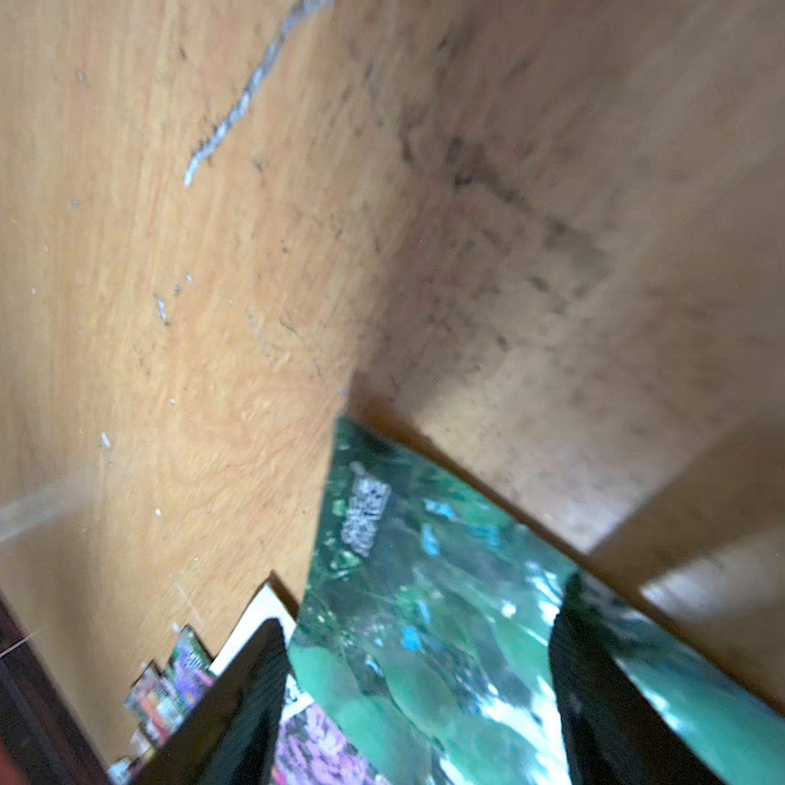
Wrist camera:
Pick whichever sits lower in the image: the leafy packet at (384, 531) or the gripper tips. the gripper tips
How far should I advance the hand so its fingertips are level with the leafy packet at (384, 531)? about 2.6 cm
